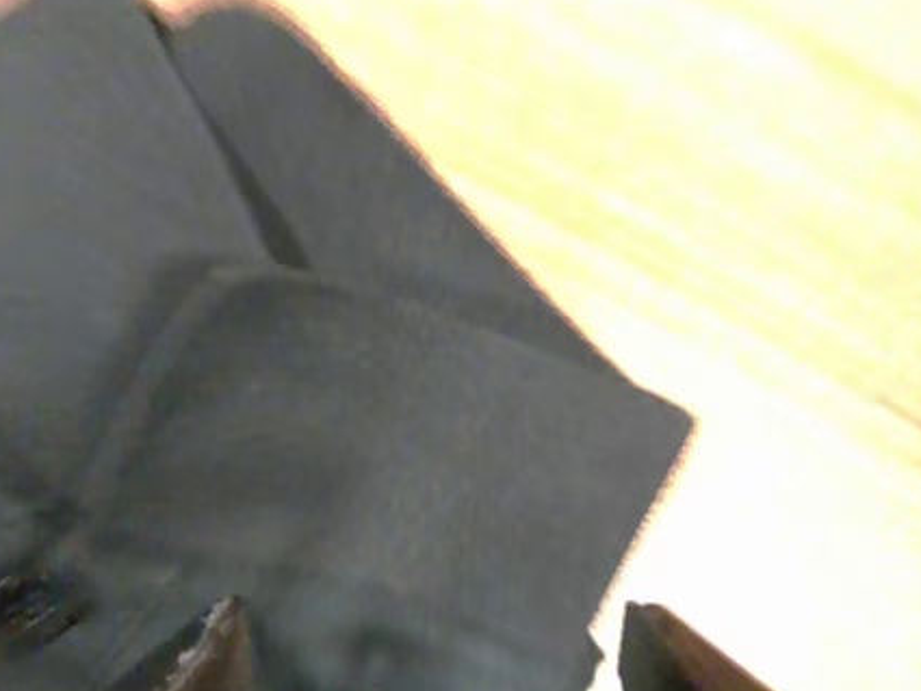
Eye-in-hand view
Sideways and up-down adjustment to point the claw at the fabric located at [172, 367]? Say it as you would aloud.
Left: seven centimetres and up: zero centimetres

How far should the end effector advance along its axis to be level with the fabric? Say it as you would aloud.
Eight centimetres

